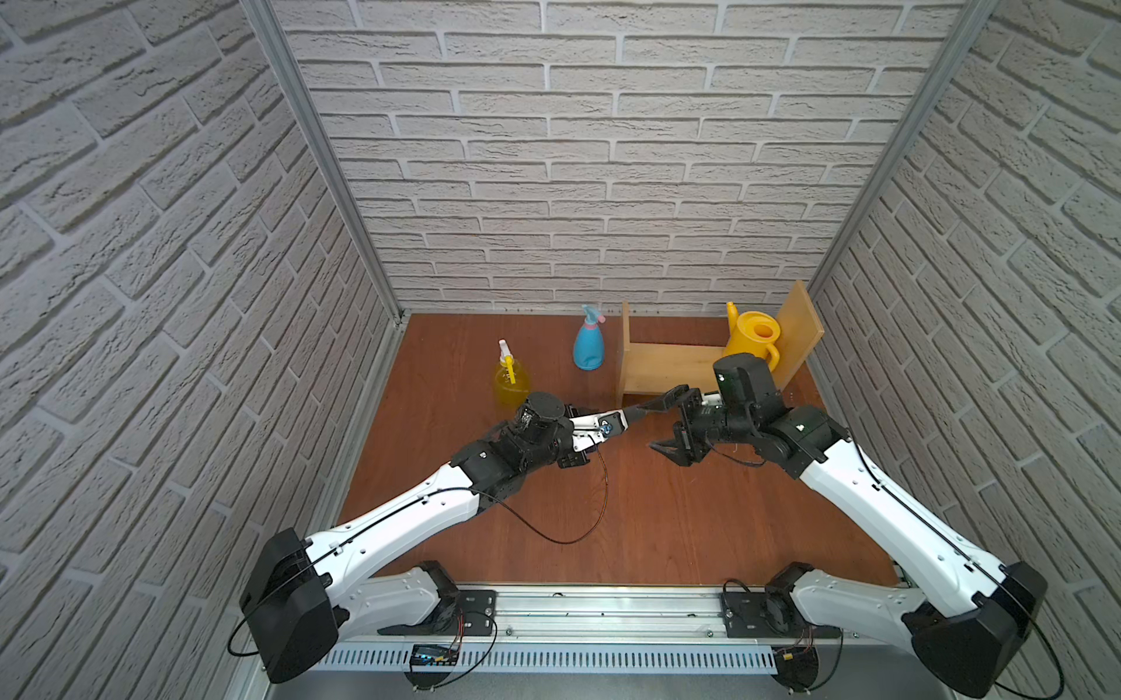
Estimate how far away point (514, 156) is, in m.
0.912
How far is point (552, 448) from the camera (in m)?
0.643
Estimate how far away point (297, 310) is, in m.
0.828
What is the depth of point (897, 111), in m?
0.840
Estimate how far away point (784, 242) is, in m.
1.083
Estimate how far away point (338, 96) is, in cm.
82.3
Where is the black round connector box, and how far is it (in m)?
(795, 665), 0.711 m
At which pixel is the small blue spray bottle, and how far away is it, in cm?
(588, 349), 105.4 cm
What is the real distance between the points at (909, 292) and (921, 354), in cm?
13.0
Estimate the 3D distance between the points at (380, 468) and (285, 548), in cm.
53.0
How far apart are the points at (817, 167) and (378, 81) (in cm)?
92.3
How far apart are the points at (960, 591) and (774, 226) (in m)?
0.858
